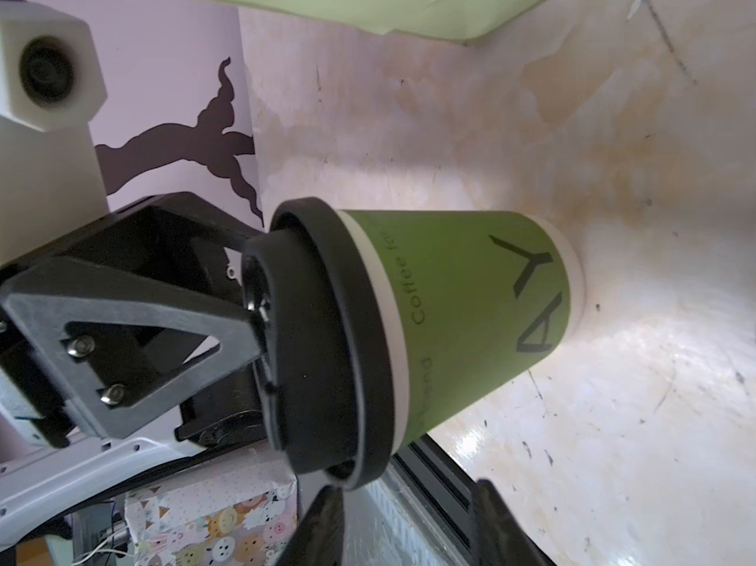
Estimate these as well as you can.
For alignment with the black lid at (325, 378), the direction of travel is left.
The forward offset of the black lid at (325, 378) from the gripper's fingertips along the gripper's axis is 2 cm.
